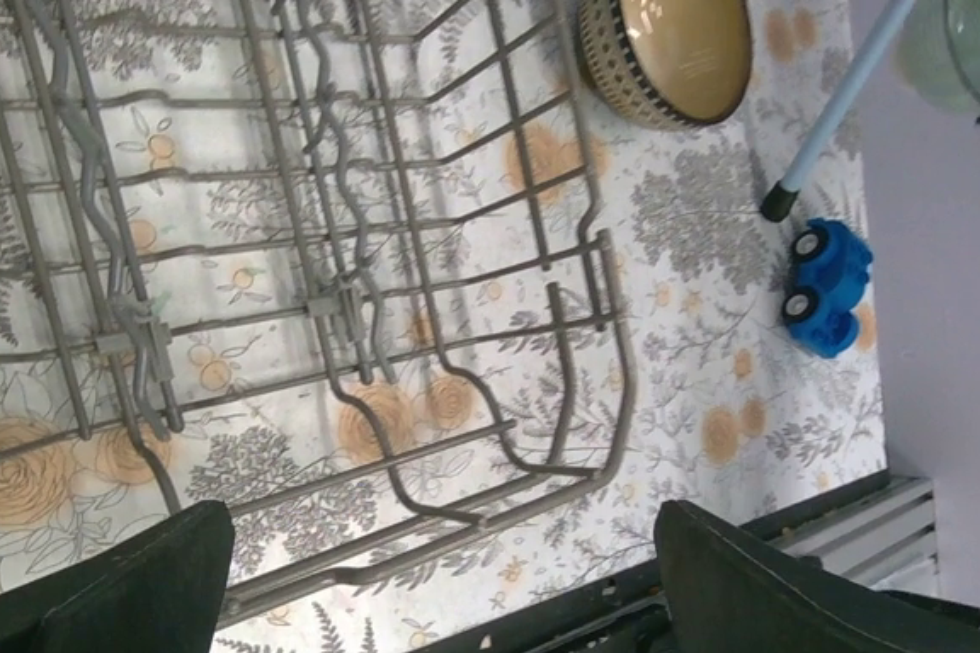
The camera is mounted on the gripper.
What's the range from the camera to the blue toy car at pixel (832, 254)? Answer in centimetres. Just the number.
52.1

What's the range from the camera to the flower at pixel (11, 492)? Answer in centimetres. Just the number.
25.4

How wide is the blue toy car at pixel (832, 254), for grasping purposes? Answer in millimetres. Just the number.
50

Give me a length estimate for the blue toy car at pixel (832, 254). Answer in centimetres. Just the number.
9.5

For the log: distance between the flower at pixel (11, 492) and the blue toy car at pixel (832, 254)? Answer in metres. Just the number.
0.522

